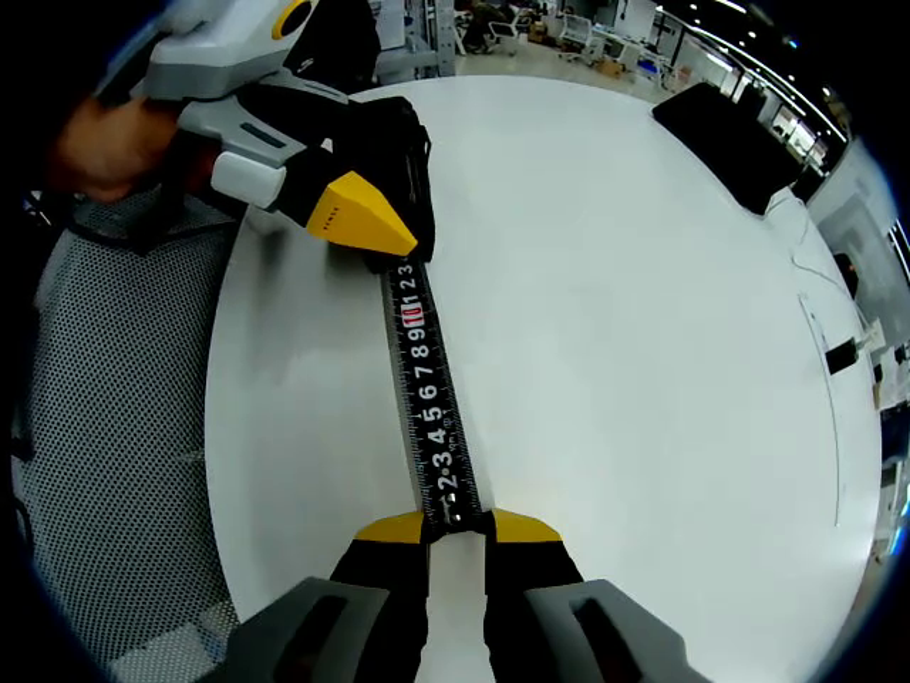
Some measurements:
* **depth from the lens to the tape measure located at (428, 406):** 12.0 cm
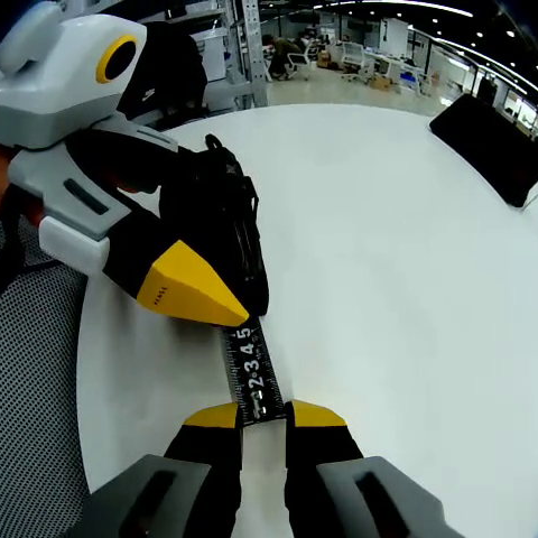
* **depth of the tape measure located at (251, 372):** 11.0 cm
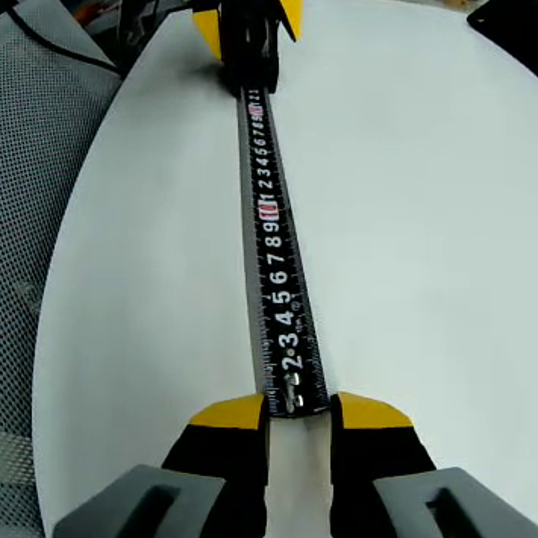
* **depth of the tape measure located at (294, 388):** 11.7 cm
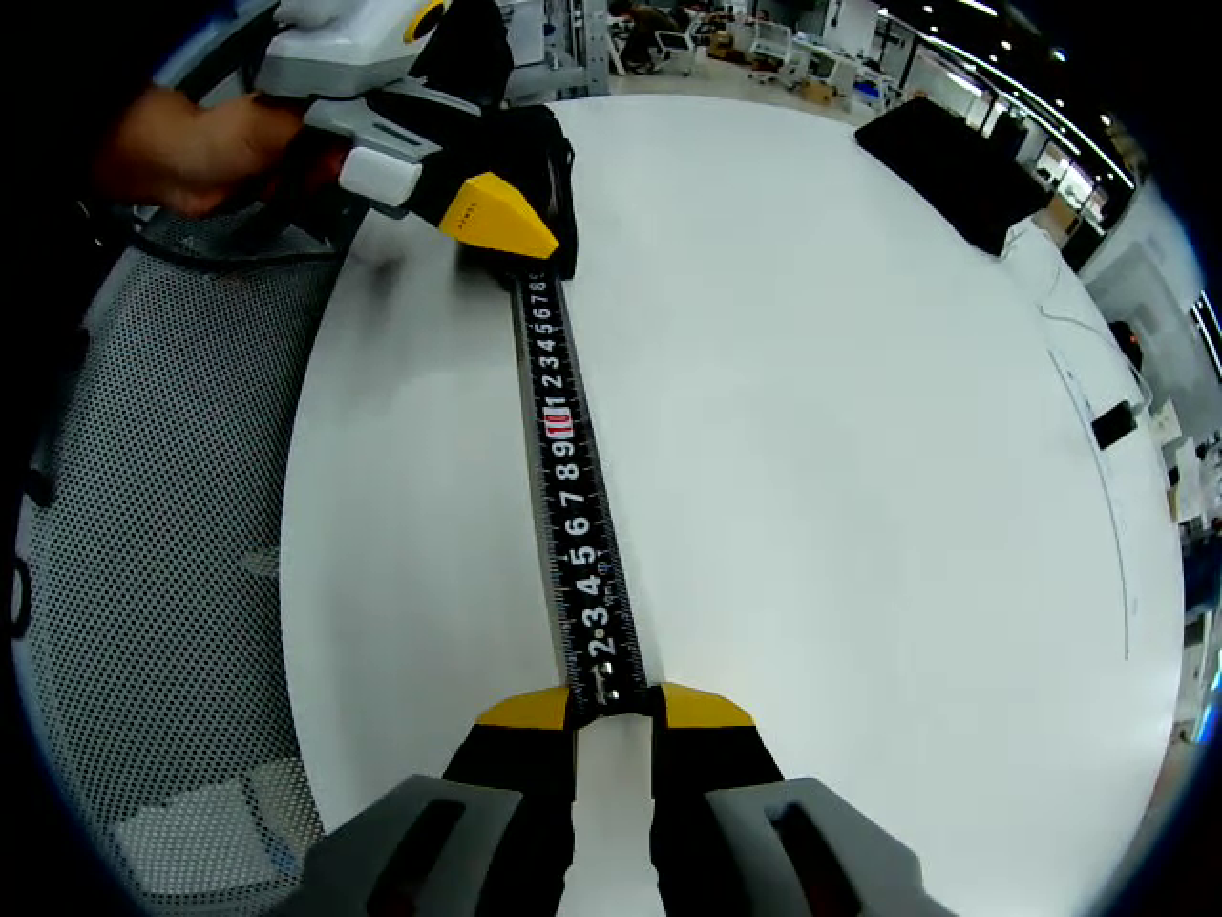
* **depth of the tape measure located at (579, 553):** 11.8 cm
